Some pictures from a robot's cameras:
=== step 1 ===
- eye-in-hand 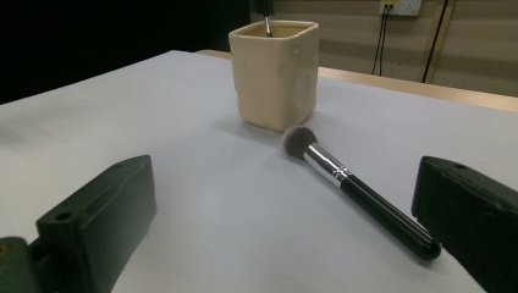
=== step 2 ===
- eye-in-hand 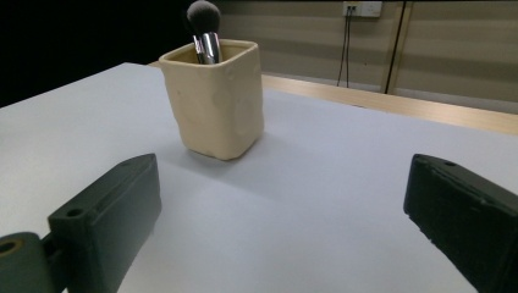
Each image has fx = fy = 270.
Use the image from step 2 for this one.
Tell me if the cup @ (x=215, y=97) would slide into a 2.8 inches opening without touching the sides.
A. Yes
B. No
B
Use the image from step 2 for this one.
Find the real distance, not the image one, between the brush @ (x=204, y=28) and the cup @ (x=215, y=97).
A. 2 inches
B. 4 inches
B
